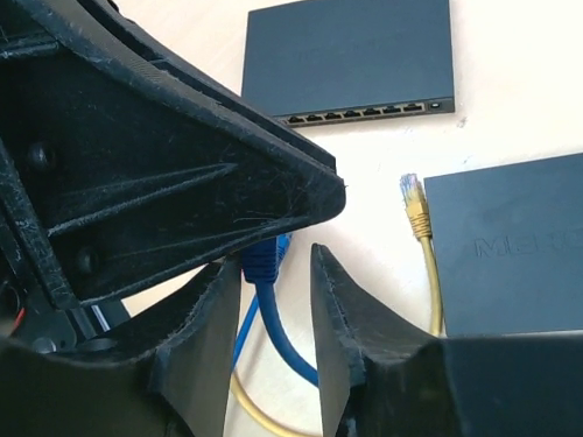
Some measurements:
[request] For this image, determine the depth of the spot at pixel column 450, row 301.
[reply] 10.7 in
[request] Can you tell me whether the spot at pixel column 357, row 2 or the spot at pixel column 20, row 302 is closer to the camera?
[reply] The spot at pixel column 20, row 302
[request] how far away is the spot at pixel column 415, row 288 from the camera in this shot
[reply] 11.9 in
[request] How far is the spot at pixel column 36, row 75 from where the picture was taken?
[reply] 3.7 in
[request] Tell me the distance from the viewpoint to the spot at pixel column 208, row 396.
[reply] 3.7 in
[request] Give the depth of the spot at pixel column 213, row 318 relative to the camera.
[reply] 3.8 in
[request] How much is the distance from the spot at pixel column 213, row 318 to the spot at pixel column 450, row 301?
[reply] 8.1 in
